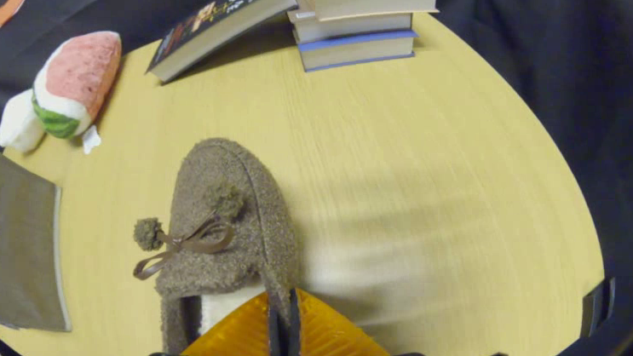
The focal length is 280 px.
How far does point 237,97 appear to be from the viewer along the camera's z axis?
0.340 metres

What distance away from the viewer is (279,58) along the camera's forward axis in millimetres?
377

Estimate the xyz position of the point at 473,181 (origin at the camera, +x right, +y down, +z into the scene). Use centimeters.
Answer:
(15.2, 0.5, 23.5)

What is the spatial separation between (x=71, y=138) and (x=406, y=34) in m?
0.613

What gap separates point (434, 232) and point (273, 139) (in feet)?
0.641

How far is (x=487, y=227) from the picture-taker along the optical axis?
0.210 metres

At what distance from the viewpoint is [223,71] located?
38.0 cm

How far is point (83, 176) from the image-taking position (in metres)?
0.311

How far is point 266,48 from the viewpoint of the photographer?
0.398m

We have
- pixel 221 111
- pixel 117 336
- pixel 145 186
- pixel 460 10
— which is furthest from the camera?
pixel 460 10

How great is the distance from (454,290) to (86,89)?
0.583 meters

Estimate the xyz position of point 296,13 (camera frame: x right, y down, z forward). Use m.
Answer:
(-0.020, -0.239, 0.288)

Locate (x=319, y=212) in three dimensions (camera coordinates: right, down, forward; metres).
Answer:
(0.002, 0.035, 0.242)

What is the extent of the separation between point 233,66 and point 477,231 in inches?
16.21

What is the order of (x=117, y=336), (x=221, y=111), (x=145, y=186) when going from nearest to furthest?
(x=117, y=336) → (x=145, y=186) → (x=221, y=111)

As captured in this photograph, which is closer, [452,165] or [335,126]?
[452,165]

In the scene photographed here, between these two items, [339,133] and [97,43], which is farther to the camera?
[97,43]

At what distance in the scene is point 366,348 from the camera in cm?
8.3

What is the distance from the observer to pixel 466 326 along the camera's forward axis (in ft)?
0.550

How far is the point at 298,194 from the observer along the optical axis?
0.833ft

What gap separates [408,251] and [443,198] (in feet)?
0.216

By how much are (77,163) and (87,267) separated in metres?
0.219
